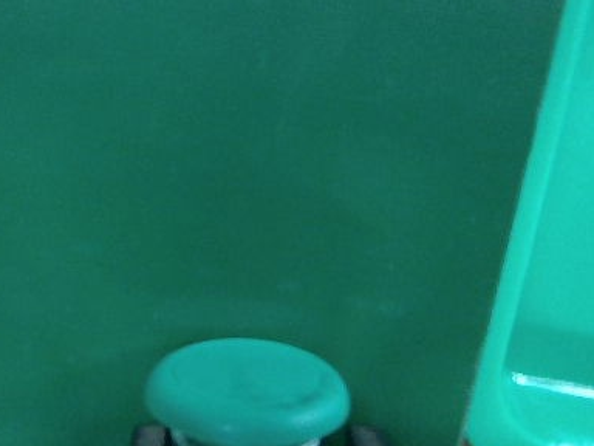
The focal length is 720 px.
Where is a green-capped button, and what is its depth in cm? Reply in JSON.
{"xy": [249, 400], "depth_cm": 13.6}
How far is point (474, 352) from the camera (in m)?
0.154
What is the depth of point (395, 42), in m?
0.144
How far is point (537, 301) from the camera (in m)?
0.227
